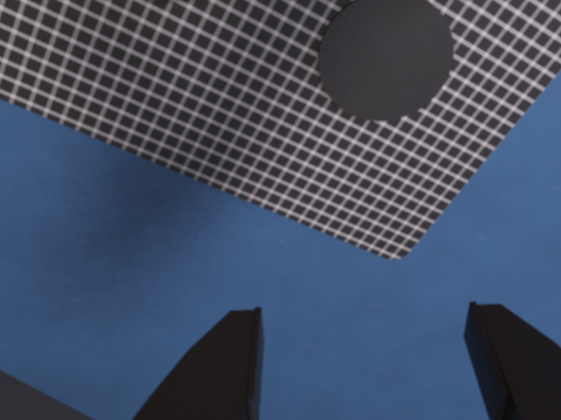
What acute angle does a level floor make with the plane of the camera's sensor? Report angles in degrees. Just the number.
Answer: 36
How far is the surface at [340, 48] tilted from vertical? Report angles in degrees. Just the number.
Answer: 90
